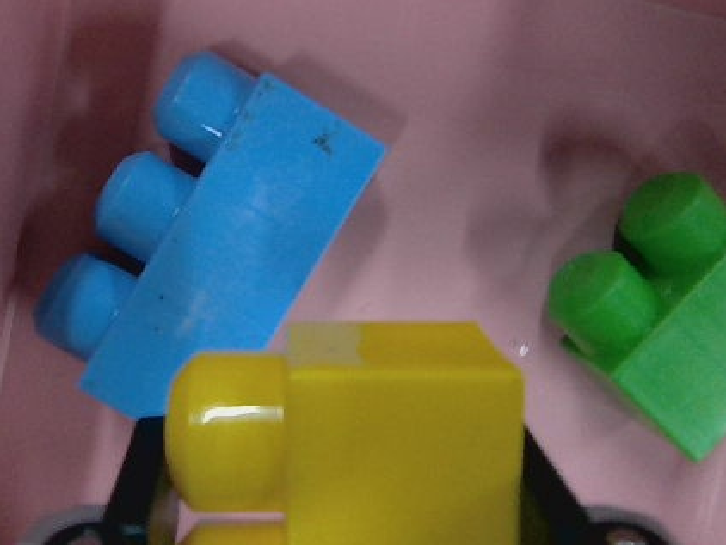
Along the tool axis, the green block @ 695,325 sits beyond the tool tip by 60 mm.
